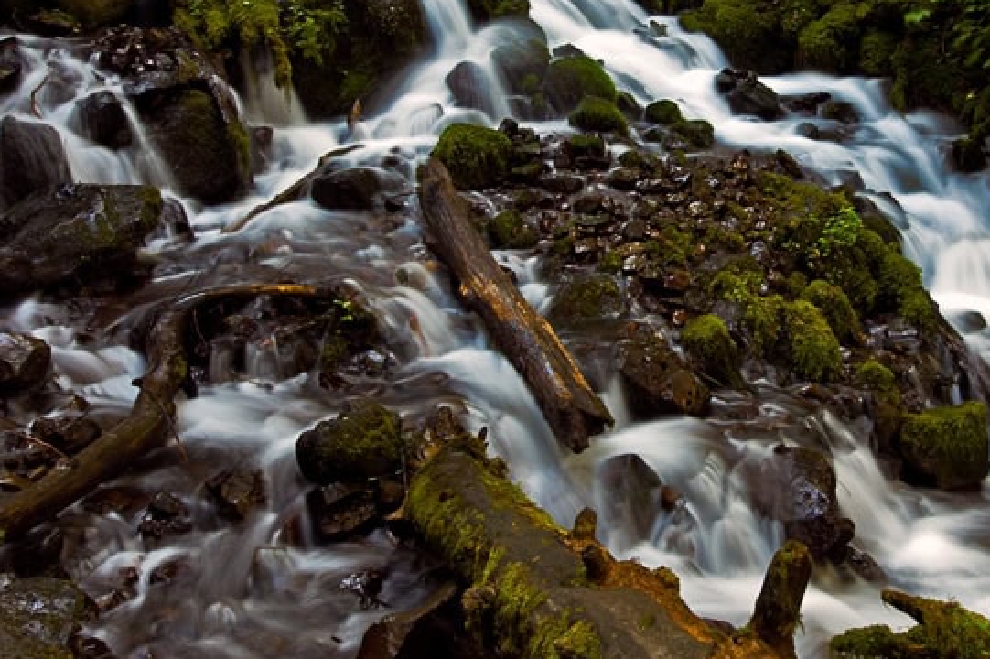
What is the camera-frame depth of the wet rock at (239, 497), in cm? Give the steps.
Opposite edges: (206, 494), (266, 494)
True span across the view ≈ 25.7 cm
Apparent span = 266 - 206 = 60 px
Focal length ≈ 960 px
Distance = focal length × true span / apparent span = 960 × 25.7 / 60 = 411.2 cm
